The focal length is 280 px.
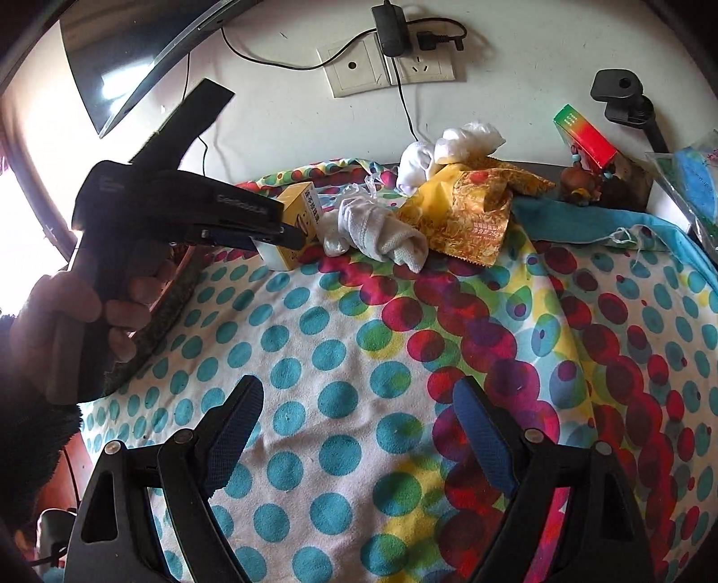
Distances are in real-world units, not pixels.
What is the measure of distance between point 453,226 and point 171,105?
589 millimetres

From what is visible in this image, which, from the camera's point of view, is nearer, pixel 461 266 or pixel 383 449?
pixel 383 449

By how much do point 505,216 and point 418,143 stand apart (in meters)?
0.133

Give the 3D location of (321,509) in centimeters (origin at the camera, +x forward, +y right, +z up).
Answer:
(11.7, -1.9, -11.0)

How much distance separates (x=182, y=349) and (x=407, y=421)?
0.217 metres

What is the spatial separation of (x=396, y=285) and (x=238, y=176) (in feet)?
1.470

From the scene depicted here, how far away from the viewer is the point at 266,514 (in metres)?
0.119

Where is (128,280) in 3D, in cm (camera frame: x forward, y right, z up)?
(11.8, -13.3, 1.4)

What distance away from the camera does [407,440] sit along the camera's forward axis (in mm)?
131

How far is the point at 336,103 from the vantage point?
1.054 feet

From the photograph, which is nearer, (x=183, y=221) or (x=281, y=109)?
(x=183, y=221)

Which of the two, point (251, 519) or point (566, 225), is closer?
point (251, 519)

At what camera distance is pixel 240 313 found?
0.784 ft

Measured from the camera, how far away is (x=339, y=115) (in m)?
0.336

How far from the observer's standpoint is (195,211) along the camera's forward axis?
11.7cm

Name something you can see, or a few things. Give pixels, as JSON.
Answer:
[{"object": "box", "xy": [299, 224]}]

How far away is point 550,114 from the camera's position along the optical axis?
230 millimetres

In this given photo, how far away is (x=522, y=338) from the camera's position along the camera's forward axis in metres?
0.147
